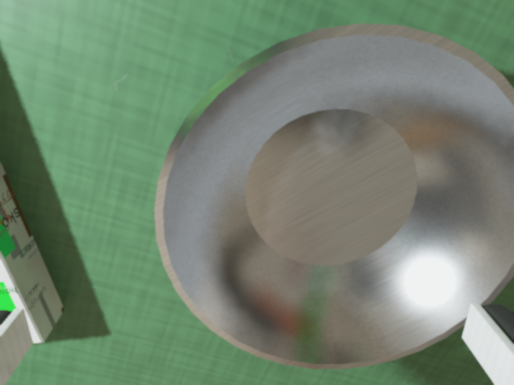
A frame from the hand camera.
The fingertips will meet the bowl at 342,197 after a gripper-frame move of 4 centimeters right, 0 centimeters up and 8 centimeters forward.
The fingertips will meet the point at 80,338 after a gripper-frame move of 9 centimeters left, 8 centimeters down and 9 centimeters forward.
The fingertips will meet the point at 155,9 after a gripper-frame move of 3 centimeters left, 7 centimeters up and 8 centimeters forward.
Right now, the point at 412,215 is 11 centimeters from the gripper tips.
